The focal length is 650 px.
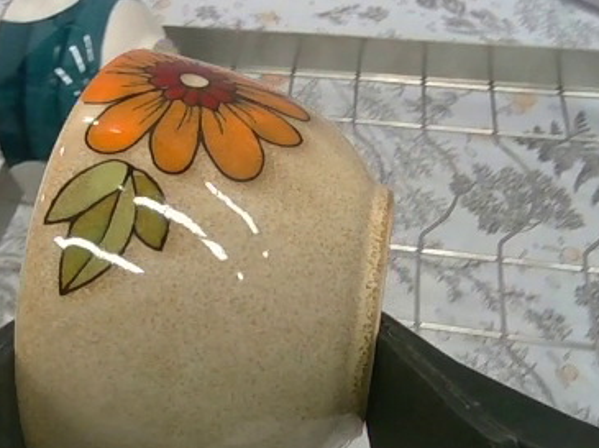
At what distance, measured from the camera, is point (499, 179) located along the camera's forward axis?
411mm

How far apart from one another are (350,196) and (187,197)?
34 mm

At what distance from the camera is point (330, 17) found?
1.654ft

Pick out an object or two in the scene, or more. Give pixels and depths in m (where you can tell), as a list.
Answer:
- teal bowl [56,64]: 0.265 m
- wire floor [539,220]

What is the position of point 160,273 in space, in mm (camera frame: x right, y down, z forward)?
(-24, 9, 111)

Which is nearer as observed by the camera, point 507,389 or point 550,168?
point 507,389

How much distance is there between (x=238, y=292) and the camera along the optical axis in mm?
114

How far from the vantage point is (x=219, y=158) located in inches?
4.80

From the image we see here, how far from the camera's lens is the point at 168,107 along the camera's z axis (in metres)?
0.127

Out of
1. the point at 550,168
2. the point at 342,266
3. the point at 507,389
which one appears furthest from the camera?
the point at 550,168

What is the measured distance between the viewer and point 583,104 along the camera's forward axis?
0.449m

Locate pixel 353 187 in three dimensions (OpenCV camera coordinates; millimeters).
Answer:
(10, -7, 133)

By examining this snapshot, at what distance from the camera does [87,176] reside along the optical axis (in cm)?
11.4

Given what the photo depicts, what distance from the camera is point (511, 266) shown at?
1.229 ft

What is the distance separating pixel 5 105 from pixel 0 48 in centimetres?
2.6

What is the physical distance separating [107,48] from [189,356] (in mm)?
198

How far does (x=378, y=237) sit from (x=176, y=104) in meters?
0.048

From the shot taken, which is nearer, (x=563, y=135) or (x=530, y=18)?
(x=563, y=135)
